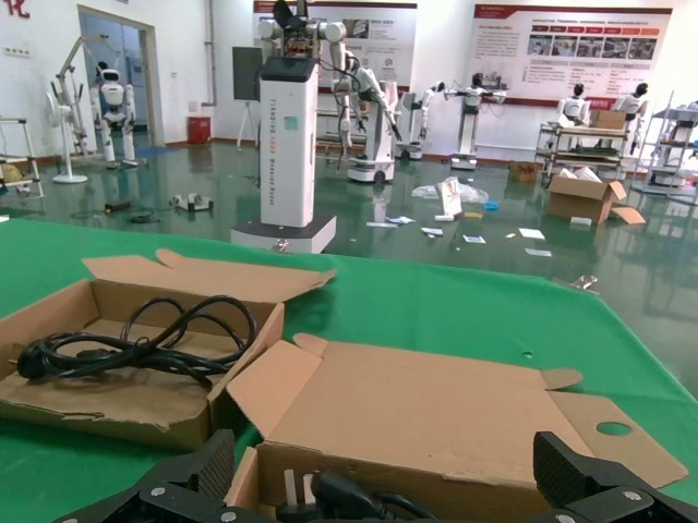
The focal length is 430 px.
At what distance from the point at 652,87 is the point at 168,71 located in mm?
6955

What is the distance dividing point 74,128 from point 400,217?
4.192m

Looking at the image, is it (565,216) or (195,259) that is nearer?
(195,259)

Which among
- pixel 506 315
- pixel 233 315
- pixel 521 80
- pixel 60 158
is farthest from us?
pixel 521 80

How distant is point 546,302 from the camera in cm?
65.8

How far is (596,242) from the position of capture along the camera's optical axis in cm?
371.0

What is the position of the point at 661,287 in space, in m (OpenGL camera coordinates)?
(2.086, -0.155, -2.843)

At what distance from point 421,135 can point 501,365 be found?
6439 millimetres

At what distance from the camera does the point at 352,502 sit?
0.254m

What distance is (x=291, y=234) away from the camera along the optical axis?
8.377ft

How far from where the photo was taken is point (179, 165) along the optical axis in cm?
593.6

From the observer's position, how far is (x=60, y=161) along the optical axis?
5.104 meters

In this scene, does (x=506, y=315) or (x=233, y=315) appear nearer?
(x=233, y=315)

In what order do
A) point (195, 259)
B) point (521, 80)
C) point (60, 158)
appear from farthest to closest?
point (521, 80) → point (60, 158) → point (195, 259)

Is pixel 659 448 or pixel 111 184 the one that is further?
pixel 111 184

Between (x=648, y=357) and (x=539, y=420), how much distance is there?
25.4 centimetres

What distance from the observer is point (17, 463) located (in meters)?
0.321

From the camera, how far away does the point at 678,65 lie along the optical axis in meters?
5.799

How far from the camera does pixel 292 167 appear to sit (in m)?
2.528

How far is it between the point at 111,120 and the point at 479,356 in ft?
20.332

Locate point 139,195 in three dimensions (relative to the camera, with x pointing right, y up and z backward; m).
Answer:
(-2.190, 0.709, -4.384)

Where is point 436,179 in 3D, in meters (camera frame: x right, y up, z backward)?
(1.186, 1.181, -5.939)

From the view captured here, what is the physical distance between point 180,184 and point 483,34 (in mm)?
4698
